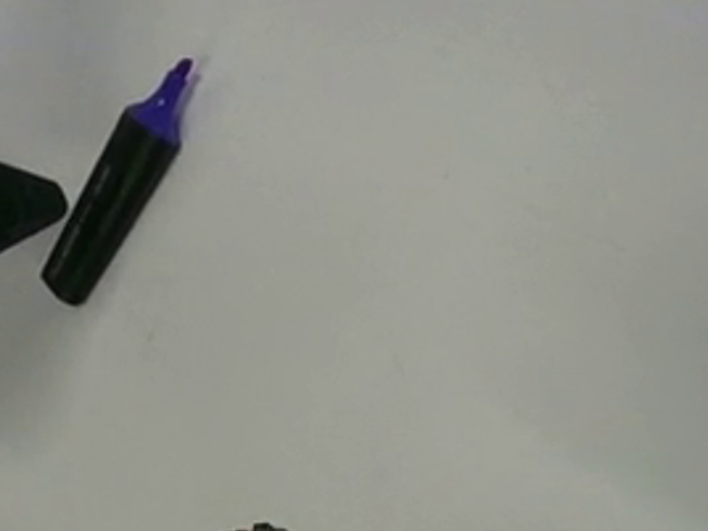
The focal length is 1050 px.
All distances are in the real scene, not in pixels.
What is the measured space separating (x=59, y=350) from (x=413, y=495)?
0.17m

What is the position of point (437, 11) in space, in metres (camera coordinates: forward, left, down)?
(0.329, -0.024, -0.075)

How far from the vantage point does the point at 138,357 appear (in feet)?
1.22

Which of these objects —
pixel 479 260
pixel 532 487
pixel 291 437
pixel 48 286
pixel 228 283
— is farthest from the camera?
pixel 48 286

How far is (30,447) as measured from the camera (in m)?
0.39

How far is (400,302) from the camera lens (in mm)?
311

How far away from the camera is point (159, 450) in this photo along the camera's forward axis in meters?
0.35

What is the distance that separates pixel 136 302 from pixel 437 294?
0.13m

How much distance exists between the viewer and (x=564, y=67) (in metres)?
0.30

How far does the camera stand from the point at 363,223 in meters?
0.33

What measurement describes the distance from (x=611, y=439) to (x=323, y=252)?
0.11 metres

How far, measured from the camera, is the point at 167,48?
0.40 meters

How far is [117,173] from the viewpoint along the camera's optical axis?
378 mm

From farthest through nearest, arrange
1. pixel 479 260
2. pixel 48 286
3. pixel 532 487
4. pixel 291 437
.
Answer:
pixel 48 286 > pixel 291 437 > pixel 479 260 > pixel 532 487

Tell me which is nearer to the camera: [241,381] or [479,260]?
[479,260]

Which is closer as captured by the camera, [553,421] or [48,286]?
[553,421]

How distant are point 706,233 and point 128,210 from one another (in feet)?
0.68

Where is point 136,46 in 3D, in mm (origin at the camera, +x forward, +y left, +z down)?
(411, 84, -83)

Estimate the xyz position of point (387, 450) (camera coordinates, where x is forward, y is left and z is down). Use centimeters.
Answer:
(30.0, -1.0, 5.4)

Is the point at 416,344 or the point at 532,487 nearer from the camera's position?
the point at 532,487

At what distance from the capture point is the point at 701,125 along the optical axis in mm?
271

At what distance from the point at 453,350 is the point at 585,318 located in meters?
0.04

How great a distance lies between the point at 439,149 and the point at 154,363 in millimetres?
127
